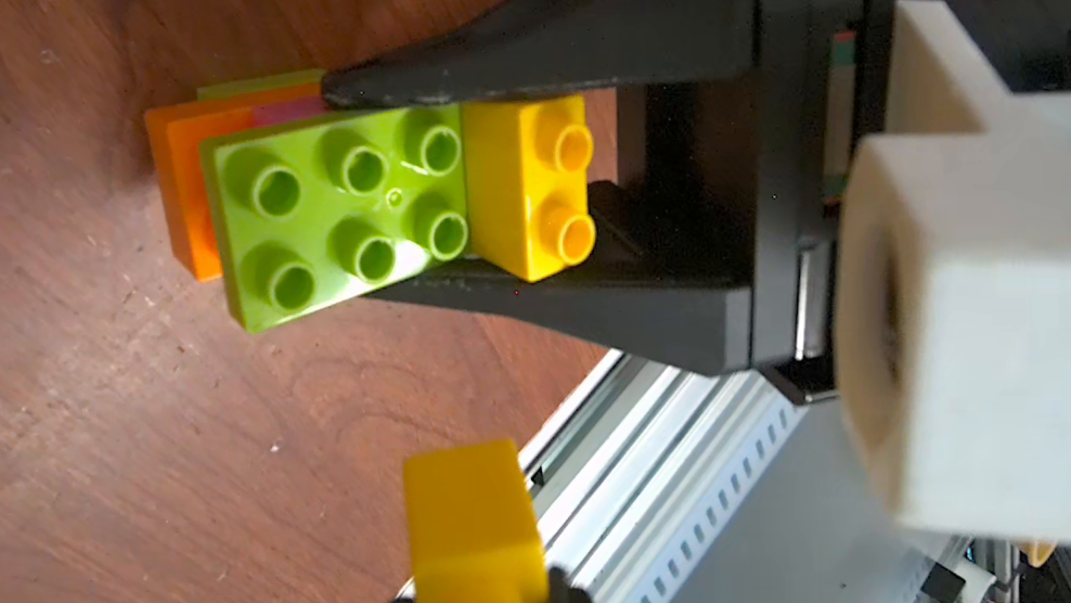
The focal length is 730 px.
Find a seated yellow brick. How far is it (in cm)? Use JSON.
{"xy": [532, 192], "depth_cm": 14.0}
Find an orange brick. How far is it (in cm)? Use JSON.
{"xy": [183, 196], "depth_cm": 15.4}
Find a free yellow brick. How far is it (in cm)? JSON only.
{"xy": [475, 524], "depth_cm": 8.4}
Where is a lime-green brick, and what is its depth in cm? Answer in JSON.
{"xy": [340, 214], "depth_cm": 13.9}
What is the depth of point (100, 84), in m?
0.166
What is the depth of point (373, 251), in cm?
14.4
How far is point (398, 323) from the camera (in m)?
0.237
